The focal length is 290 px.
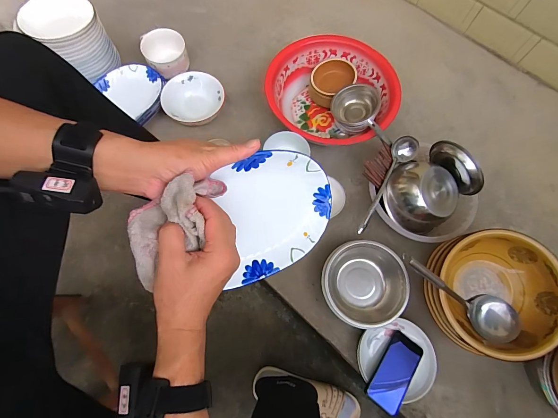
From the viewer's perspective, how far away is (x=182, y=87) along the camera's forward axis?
87.9cm

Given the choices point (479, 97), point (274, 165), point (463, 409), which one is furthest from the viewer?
point (479, 97)

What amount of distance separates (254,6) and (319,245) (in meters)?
0.942

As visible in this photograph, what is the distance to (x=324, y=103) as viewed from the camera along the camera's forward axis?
879 millimetres

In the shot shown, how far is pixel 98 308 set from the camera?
0.779 m

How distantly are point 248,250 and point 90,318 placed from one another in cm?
60.0

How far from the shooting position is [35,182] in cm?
27.3

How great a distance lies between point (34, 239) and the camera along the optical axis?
38.5cm

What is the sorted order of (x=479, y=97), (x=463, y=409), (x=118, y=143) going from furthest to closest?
(x=479, y=97) > (x=463, y=409) > (x=118, y=143)

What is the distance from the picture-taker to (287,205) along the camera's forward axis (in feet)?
1.521

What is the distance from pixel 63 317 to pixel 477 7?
5.065 feet

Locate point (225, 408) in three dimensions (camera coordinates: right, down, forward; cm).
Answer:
(-13.2, 49.3, 71.9)

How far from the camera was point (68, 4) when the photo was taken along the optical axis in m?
0.763

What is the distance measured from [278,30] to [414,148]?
2.265 ft

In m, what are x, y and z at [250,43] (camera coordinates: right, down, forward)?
(-0.103, -0.592, 1.042)

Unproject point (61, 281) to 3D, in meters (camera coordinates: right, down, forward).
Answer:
(-0.587, 0.197, 0.786)

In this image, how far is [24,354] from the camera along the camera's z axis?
378 mm

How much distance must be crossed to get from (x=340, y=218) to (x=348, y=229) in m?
0.036

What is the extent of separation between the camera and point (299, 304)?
726 mm

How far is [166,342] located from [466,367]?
73.5cm

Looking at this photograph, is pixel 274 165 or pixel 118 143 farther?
pixel 274 165

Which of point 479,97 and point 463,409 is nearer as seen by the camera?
point 463,409

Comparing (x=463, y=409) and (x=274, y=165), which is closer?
(x=274, y=165)
